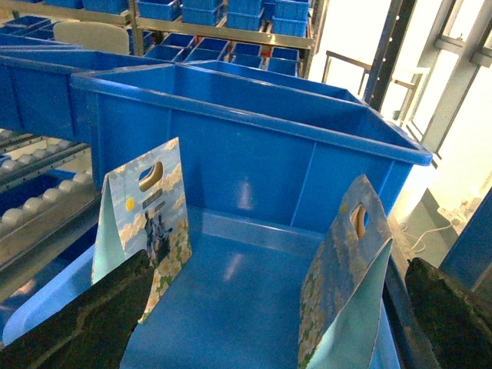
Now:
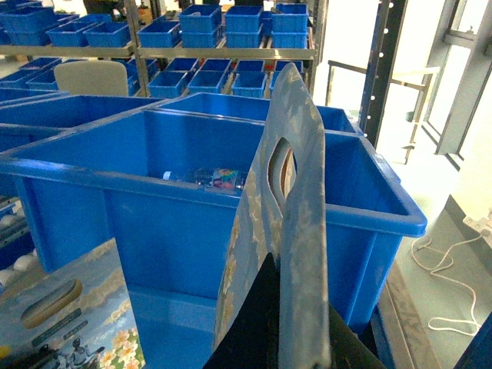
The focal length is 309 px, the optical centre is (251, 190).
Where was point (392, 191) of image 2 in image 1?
[402, 137]
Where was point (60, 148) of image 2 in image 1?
[117, 79]
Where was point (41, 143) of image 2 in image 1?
[105, 70]
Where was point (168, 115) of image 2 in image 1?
[197, 71]
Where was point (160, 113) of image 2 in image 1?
[190, 68]
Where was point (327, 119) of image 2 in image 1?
[333, 95]
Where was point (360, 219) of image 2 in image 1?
[384, 148]
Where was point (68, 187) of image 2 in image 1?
[137, 107]
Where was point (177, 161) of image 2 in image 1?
hidden
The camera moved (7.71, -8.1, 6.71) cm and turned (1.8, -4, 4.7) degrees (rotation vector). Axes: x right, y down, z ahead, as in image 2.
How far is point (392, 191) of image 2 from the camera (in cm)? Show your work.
Same point in image 1: (402, 137)
Lens distortion: small
With the camera's turn undone = (402, 137) rotated by (-1.8, 4, -4.7) degrees = (424, 132)
Shift in y = 132 - 191 = -59 px
Pixels from centre = 132 - 190 = -58 px
Depth = (focal length * move down - pixels from centre * move ahead) / shift = (309 * (-8.1) - (-58) * 6.71) / (-59) = (-2502.9 - (-389.18)) / (-59) = -2113.72 / (-59) = 35.8 cm
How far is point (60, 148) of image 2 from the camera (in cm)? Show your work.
Same point in image 1: (117, 79)
Lens distortion: small
With the camera's turn undone = (117, 79) rotated by (-1.8, 4, -4.7) degrees = (135, 103)
Shift in x = 135 - 60 = 75 px
Pixels from centre = 135 - 251 = -116 px
Depth = (focal length * move right - pixels from centre * move ahead) / shift = (309 * 7.71 - (-116) * 6.71) / 75 = (2382.39 - (-778.36)) / 75 = 3160.75 / 75 = 42.1 cm
